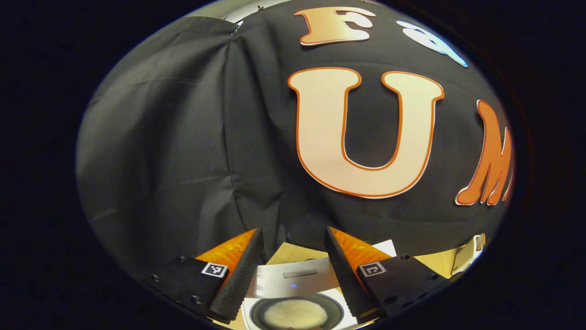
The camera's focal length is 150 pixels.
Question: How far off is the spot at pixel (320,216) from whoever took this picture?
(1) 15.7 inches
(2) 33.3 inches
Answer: (1)

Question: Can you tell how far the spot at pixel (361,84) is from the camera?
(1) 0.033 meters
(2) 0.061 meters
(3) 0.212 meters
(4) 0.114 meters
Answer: (3)

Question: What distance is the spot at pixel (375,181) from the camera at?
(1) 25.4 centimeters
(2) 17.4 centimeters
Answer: (1)

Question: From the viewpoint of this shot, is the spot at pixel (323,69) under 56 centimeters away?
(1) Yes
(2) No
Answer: (1)

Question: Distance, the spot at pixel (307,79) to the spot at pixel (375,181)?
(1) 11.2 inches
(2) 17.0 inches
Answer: (1)

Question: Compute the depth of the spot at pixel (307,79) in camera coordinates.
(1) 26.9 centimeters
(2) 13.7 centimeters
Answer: (1)

